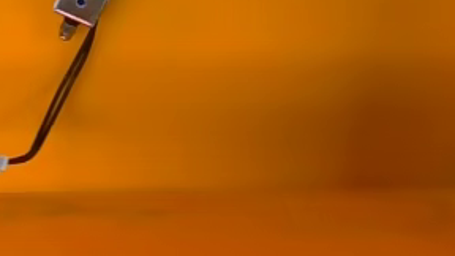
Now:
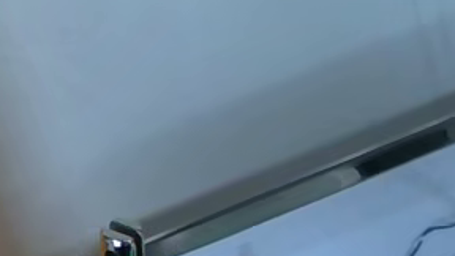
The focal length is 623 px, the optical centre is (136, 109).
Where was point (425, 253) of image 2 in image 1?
out of view
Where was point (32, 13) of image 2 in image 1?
out of view
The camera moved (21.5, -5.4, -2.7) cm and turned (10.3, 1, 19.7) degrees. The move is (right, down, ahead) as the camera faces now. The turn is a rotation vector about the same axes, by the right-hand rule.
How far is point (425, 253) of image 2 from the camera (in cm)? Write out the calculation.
In image 1: out of view, so can't triangulate
Depth by eye ≈ 28.8 cm
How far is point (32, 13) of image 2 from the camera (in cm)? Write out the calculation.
In image 1: out of view, so can't triangulate
Depth by eye ≈ 24.3 cm
